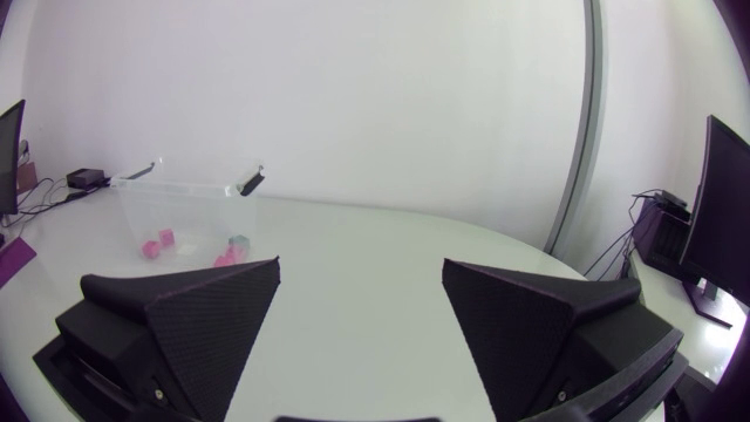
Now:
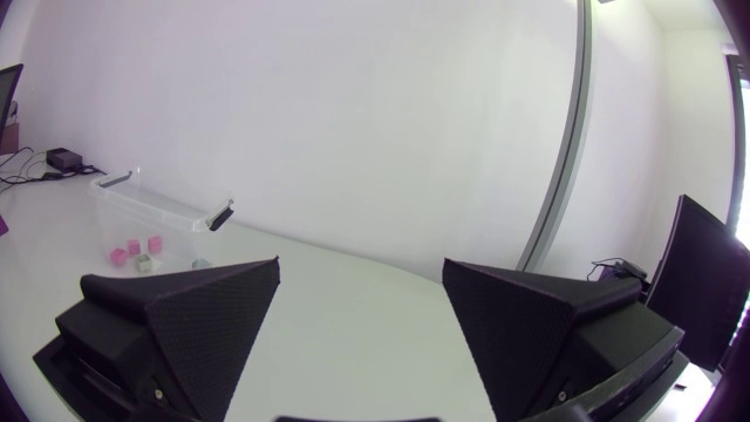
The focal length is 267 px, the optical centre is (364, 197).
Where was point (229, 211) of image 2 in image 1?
[259, 177]
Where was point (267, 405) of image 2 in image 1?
[323, 373]
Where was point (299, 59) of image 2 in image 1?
[305, 24]
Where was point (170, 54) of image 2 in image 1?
[174, 49]
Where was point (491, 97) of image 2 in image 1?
[505, 33]
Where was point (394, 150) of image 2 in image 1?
[418, 97]
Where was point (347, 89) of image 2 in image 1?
[360, 44]
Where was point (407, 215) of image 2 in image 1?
[442, 161]
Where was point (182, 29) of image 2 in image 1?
[180, 24]
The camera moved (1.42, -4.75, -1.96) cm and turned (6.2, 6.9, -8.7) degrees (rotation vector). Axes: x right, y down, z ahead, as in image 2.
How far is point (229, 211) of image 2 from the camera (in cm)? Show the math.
In image 1: (259, 177)
Lens distortion: too large to triangulate
Depth by eye: about 45.2 cm
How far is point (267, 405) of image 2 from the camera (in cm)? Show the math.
In image 1: (323, 373)
Lens distortion: too large to triangulate
Depth by eye: about 26.3 cm
